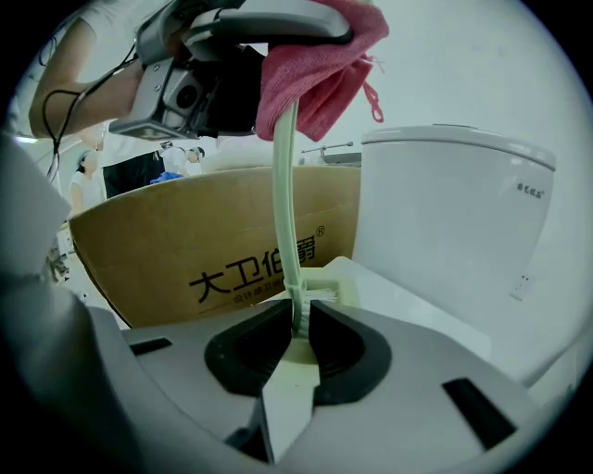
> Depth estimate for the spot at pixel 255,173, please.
The picture puts the spot at pixel 255,173 at a depth of 27.4 centimetres.
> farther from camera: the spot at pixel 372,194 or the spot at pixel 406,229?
Between the spot at pixel 372,194 and the spot at pixel 406,229, the one lying at greater depth is the spot at pixel 372,194.
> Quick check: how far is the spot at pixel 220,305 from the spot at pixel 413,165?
distance from the spot at pixel 220,305 to the spot at pixel 413,165 is roughly 51.6 centimetres
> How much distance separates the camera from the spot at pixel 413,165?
The z-distance from the camera to the spot at pixel 413,165 is 18.6 centimetres.
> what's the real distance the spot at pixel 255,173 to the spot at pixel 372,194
Taking depth into account, the spot at pixel 255,173 and the spot at pixel 372,194 are 25.3 centimetres apart.
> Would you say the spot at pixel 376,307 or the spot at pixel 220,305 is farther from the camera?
As for the spot at pixel 376,307 and the spot at pixel 220,305, the farther away is the spot at pixel 220,305.
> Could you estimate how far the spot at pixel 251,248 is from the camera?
Seen from the camera, the spot at pixel 251,248 lies at a depth of 31.7 centimetres.
